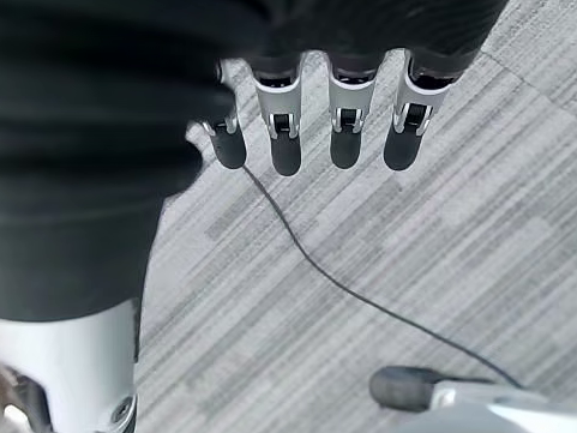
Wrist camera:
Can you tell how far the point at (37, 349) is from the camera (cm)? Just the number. 6.1
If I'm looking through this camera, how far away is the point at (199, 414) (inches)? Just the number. 25.9
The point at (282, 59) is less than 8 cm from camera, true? no
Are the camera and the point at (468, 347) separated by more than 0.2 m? yes
